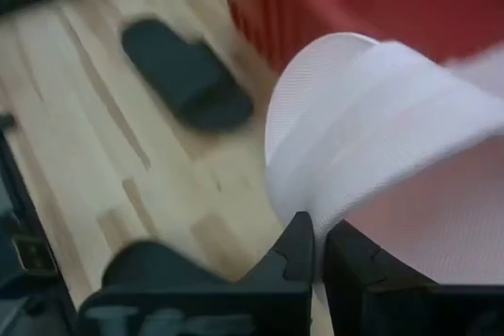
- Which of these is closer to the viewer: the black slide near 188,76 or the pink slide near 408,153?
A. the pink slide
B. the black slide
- A
